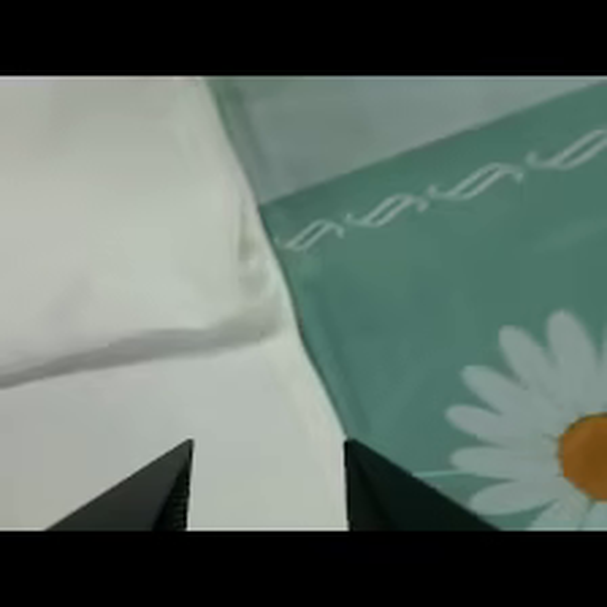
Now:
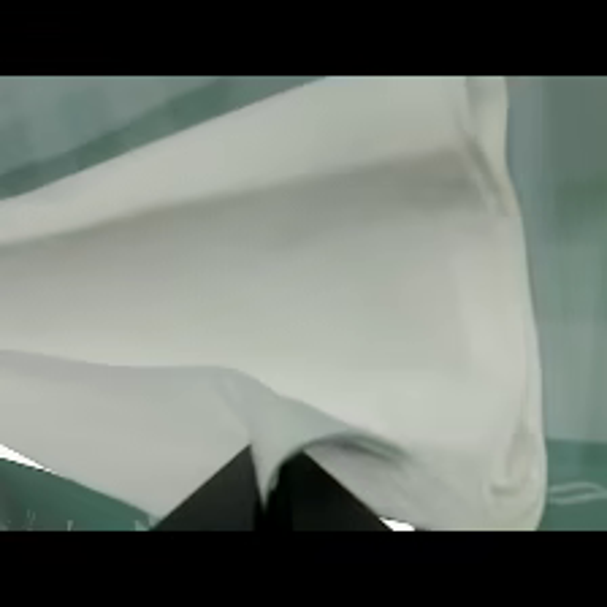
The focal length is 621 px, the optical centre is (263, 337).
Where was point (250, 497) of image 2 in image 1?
on the gripper
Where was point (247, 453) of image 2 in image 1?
on the gripper
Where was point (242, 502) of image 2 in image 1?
on the gripper
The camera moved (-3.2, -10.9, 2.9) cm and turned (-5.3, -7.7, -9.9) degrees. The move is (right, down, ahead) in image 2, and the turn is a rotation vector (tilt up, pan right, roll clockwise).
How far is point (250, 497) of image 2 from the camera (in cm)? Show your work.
In image 1: it moves with the camera, so can't triangulate
Depth ≈ 15.0 cm
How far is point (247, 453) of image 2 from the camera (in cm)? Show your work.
In image 1: it moves with the camera, so can't triangulate
Depth ≈ 18.1 cm
